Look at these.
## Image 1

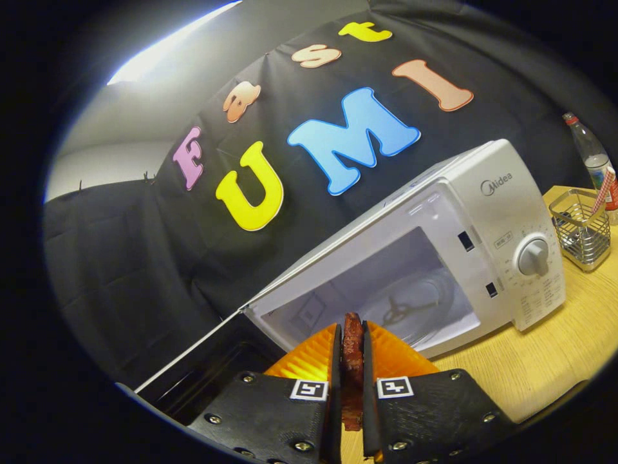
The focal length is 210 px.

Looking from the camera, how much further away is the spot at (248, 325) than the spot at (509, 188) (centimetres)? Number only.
15.2
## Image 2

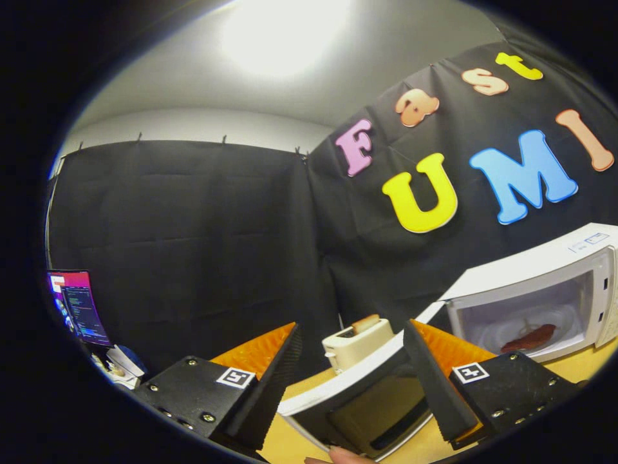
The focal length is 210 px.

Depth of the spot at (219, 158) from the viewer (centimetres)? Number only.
112.7
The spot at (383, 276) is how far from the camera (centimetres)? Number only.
85.7
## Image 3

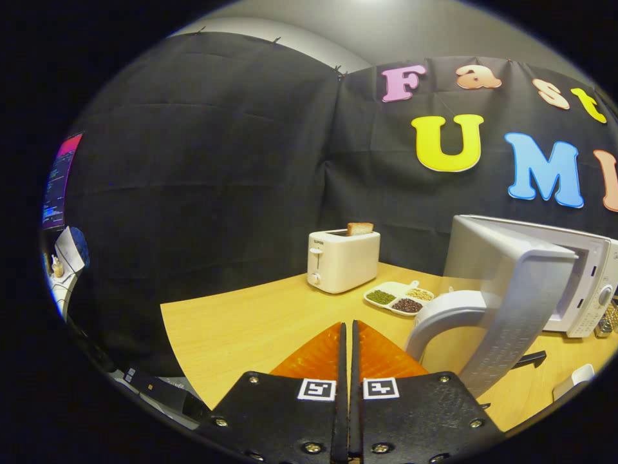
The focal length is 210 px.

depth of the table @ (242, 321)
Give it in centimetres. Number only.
38.7
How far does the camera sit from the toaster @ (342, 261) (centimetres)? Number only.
51.8
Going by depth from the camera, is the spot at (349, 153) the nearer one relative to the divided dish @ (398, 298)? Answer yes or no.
No.
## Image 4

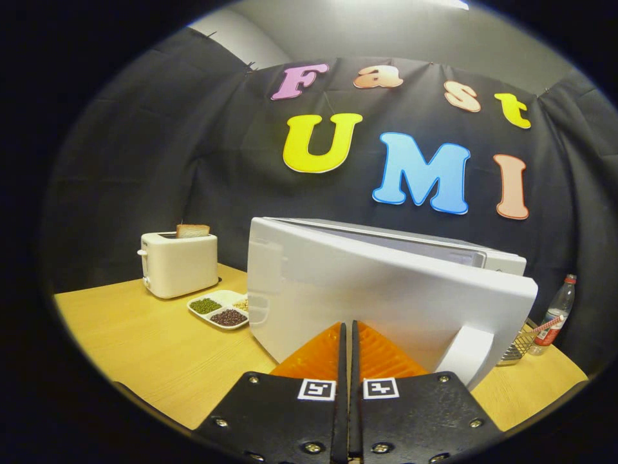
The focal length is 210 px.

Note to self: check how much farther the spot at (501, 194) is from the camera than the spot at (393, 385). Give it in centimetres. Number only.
44.2
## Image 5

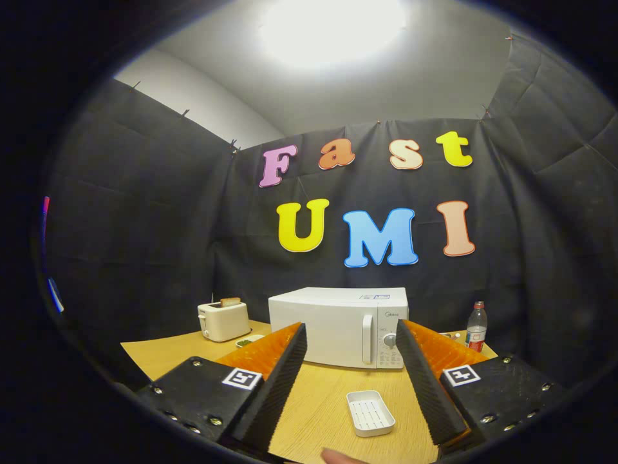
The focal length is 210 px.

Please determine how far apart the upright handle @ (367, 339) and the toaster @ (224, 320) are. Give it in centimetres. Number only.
55.6
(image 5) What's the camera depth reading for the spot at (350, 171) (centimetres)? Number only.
108.8
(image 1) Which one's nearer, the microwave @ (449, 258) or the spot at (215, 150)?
microwave @ (449, 258)
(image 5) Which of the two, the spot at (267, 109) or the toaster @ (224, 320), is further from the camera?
spot at (267, 109)
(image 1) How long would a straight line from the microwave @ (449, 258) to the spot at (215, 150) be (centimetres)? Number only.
97.6
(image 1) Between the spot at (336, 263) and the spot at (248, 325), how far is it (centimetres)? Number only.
16.8
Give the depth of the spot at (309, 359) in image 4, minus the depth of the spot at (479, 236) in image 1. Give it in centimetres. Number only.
-3.2
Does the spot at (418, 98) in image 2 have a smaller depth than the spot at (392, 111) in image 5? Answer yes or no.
Yes.
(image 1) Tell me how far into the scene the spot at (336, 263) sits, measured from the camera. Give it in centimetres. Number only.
19.5
